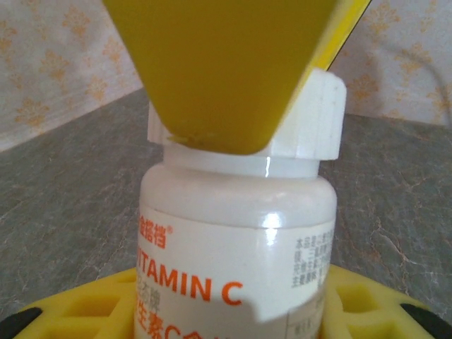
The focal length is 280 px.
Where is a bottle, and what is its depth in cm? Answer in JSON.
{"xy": [236, 231], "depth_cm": 4.7}
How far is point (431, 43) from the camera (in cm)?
47.7
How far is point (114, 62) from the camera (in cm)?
60.3
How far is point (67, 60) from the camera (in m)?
0.51
